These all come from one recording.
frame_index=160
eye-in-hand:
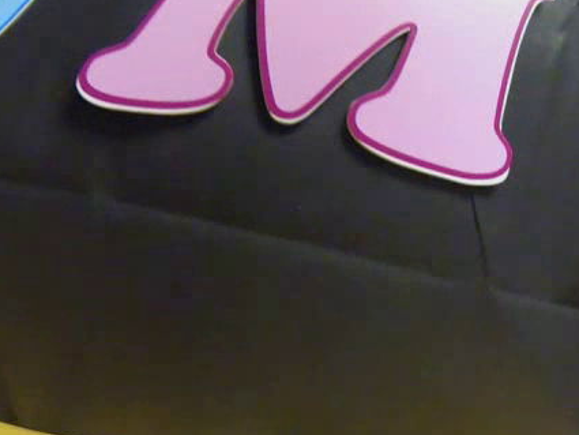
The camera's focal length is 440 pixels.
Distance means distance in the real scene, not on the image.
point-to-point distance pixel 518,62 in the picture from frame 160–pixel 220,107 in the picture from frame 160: 26 centimetres
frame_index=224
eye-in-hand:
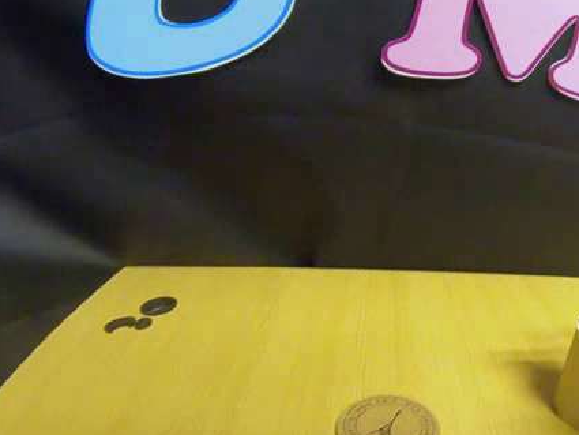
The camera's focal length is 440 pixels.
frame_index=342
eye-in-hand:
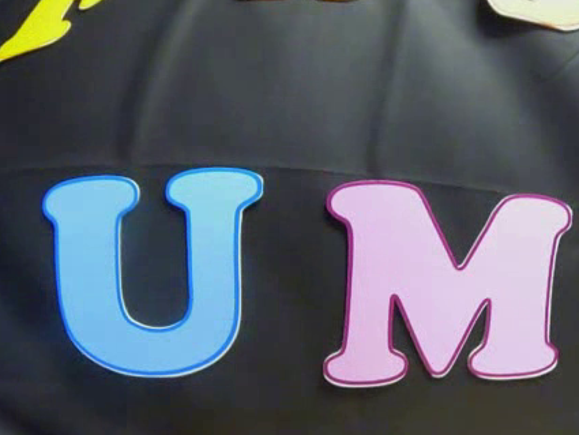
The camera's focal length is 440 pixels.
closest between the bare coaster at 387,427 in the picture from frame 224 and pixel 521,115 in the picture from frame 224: the bare coaster at 387,427 in the picture from frame 224
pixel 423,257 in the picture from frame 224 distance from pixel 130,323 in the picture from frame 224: 43 centimetres
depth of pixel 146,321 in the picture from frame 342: 60 centimetres
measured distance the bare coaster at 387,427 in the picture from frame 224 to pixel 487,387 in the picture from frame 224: 12 centimetres
